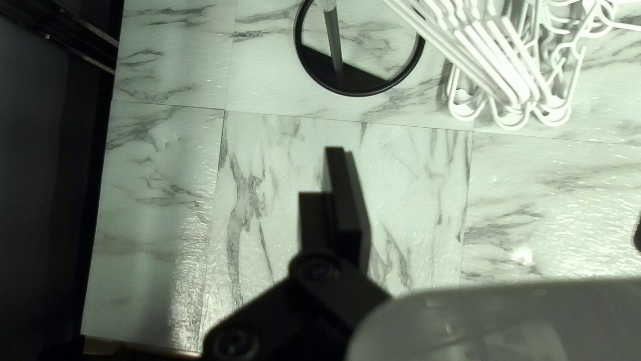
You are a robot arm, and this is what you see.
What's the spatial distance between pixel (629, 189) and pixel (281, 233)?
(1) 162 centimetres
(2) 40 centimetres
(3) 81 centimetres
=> (2)
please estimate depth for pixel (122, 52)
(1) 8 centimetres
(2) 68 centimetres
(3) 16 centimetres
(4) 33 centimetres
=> (2)
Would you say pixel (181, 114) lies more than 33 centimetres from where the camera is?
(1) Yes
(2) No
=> (1)
